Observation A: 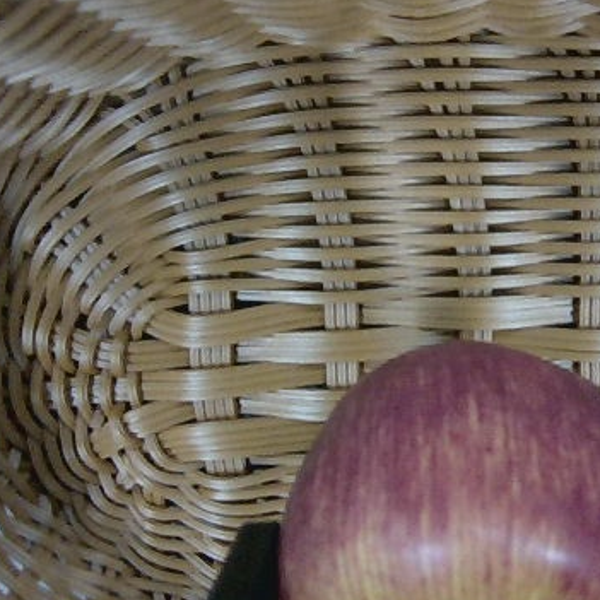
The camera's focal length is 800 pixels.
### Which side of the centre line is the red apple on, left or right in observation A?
Right.

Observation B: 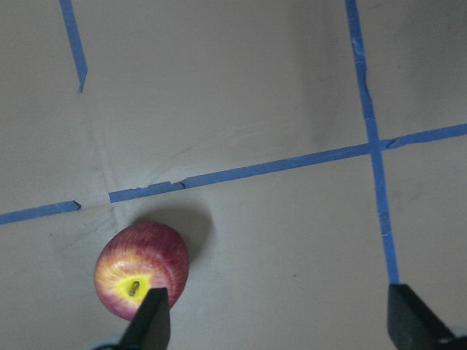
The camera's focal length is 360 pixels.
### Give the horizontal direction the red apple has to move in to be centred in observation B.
Right.

